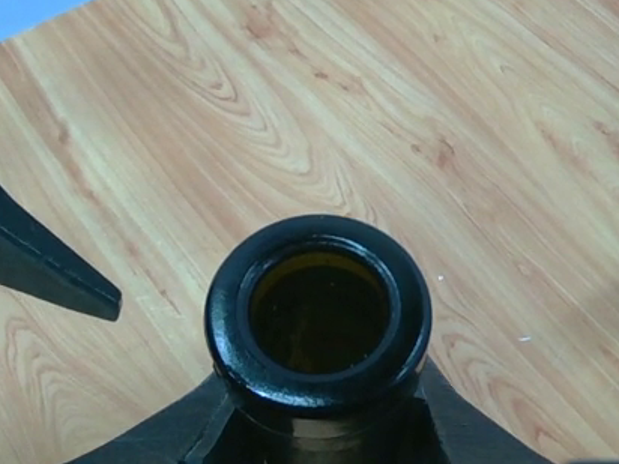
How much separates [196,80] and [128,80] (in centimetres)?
5.0

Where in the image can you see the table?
[182, 98]

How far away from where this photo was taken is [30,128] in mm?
481

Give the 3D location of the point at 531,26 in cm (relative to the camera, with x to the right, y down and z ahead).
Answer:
(17.9, -16.6, 51.8)

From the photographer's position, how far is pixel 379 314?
8.8cm

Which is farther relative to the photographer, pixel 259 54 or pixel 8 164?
pixel 259 54

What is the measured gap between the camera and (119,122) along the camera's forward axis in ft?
1.58

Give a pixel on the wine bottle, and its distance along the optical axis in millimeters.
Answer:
(320, 376), 77 millimeters

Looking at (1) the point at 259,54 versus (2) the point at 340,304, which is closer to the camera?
(2) the point at 340,304

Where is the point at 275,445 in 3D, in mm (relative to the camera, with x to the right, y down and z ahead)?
(-5, 30, 90)

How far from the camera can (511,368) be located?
1.226 ft

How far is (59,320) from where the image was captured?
0.40 meters

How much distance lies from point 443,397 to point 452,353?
0.29m

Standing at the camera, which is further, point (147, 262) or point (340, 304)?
point (147, 262)

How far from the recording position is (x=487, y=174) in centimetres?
44.6

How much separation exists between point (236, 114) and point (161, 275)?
136 mm

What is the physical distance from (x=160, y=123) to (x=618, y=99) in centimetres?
34.0

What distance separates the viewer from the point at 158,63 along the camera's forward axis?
50.9 centimetres

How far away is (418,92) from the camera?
1.594 feet
